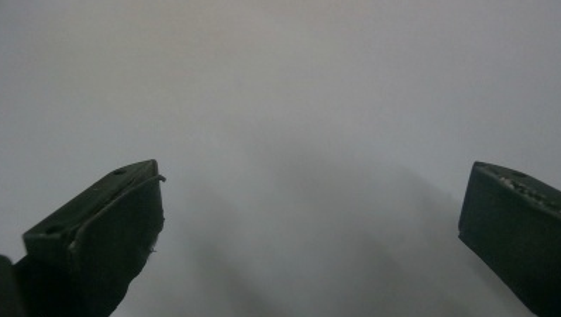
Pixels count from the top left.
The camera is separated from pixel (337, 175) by fourteen centimetres.
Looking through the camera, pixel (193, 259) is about thirteen centimetres away.
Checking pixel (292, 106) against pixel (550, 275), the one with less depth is pixel (550, 275).
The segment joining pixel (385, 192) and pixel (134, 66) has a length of seventeen centimetres.
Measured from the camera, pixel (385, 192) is fourteen centimetres away.
